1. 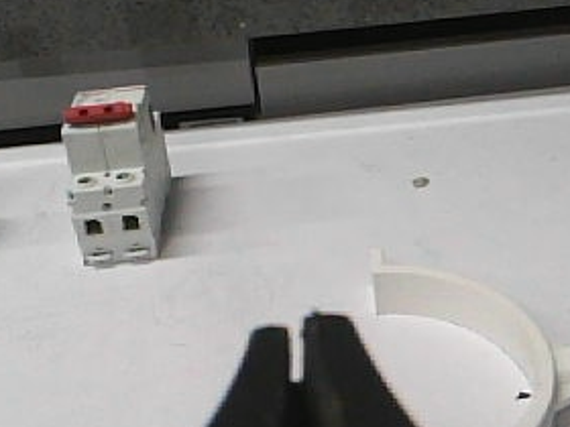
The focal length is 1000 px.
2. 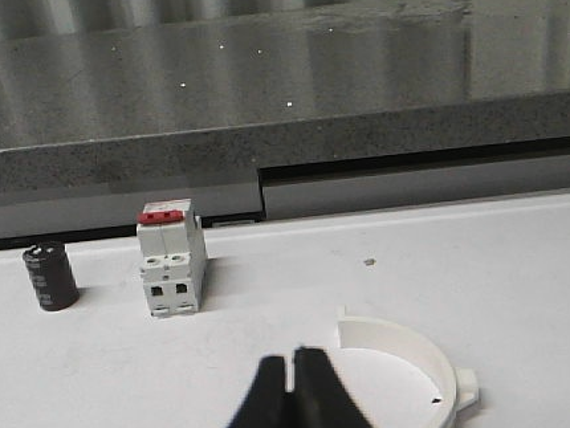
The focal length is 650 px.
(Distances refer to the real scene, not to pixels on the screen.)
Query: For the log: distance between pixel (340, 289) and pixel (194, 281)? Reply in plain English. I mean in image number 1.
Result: Pixel (340, 289) and pixel (194, 281) are 6.8 centimeters apart.
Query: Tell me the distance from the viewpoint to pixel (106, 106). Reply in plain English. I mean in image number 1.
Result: Along the camera's viewing axis, pixel (106, 106) is 46.2 centimeters out.
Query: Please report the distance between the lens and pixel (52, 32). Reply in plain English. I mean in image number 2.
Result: In camera coordinates, pixel (52, 32) has a depth of 110.3 centimeters.
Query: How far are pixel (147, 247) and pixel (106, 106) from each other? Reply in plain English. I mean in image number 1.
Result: A straight line from pixel (147, 247) to pixel (106, 106) would be 6.9 centimeters long.
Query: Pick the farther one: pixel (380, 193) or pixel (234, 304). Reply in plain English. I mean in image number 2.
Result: Of the two, pixel (380, 193) and pixel (234, 304), the farther is pixel (380, 193).
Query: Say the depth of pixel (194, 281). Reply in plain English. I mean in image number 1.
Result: Pixel (194, 281) appears at a camera distance of 46.3 centimeters.
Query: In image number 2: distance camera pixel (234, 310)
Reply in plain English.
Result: The range from the camera to pixel (234, 310) is 47.6 centimeters.
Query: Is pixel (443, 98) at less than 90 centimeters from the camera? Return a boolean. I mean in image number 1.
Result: True
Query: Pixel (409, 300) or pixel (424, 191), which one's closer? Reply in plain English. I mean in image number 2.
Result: Out of pixel (424, 191) and pixel (409, 300), closest to the camera is pixel (409, 300).
